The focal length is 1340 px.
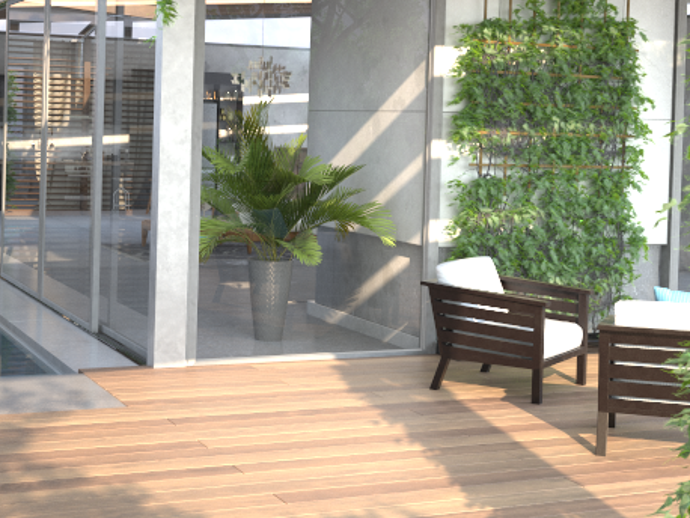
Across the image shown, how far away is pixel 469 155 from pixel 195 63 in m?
2.05

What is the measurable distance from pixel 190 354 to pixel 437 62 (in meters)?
2.60

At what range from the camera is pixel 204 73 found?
849 centimetres

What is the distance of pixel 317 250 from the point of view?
8959mm

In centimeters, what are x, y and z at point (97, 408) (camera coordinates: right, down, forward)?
(-134, 80, 728)

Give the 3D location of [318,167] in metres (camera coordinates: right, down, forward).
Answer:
(-0.18, -0.61, 8.90)

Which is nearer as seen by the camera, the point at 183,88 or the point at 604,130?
the point at 183,88

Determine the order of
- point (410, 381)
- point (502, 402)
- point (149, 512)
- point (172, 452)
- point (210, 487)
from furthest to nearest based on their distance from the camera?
point (410, 381) → point (502, 402) → point (172, 452) → point (210, 487) → point (149, 512)

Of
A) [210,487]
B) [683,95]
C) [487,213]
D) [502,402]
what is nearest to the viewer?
[210,487]

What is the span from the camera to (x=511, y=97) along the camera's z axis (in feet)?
29.9

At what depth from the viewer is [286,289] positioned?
890 centimetres

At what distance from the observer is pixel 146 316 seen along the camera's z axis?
353 inches

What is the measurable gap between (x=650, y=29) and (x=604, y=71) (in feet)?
2.35

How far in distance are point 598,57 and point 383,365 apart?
2742 millimetres

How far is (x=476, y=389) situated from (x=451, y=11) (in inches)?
106

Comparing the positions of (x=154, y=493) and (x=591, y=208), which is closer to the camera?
(x=154, y=493)

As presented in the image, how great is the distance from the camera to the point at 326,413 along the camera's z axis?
735 centimetres

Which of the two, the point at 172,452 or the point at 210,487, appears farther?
the point at 172,452

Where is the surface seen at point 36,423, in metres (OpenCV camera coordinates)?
(-1.57, 0.84, 6.88)

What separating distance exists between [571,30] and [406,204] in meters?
1.72

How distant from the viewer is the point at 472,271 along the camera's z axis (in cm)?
826

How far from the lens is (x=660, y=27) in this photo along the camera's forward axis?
32.6ft

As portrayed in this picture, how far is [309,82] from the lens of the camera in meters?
8.81
